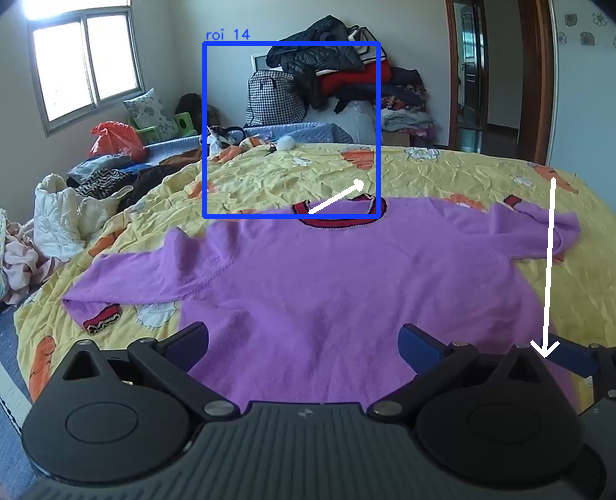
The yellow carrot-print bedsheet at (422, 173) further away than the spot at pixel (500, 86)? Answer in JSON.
{"answer": false}
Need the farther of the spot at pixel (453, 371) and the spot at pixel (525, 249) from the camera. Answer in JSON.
{"answer": "spot at pixel (525, 249)"}
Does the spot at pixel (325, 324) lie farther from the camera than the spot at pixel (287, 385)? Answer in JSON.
{"answer": true}
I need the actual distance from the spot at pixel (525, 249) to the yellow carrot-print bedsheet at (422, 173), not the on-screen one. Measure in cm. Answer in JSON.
{"answer_cm": 33.3}
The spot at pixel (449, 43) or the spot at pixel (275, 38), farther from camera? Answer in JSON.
{"answer": "spot at pixel (275, 38)"}
